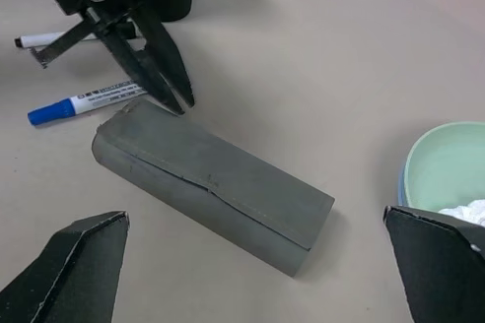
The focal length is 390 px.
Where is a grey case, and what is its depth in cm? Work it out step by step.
Location: (248, 201)
Edge pixels: (103, 125), (315, 239)
Apparent size = sqrt((315 - 103)^2 + (239 - 125)^2) = 241 px
Real size ≈ 14.5 cm
Distance = focal length * real size / apparent size = 390 * 14.5 / 241 = 23.5 cm
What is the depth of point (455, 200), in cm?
25.6
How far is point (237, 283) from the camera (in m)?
0.209
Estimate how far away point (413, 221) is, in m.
0.089
